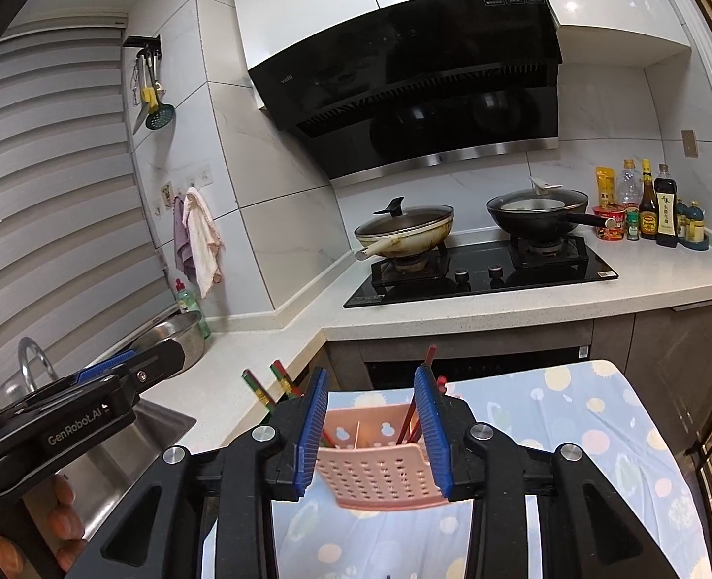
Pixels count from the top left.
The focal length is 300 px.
> Do you think the surface at (540, 299) or the surface at (341, 549) is closer to the camera?
That would be the surface at (341, 549).
> Need the farther of the surface at (348, 487) and the surface at (195, 141) from the camera.
The surface at (195, 141), by depth.
> Work out how far the surface at (517, 465) is from the camera's viewpoint. No need to be exact.
Roughly 59 mm.
> Tell me the distance from the viewpoint to the surface at (454, 116). No need to be exact.
Roughly 846 mm from the viewpoint.
> Distance from the surface at (341, 549) to the surface at (195, 141)? No need to be exact.
That's roughly 973 mm.
> How far into the scene is the surface at (410, 77), counting from the camera? No need to be exact.
Approximately 680 mm.
> how far the surface at (348, 487) from the surface at (540, 299)
No need to be exact.
Looks like 545 mm.
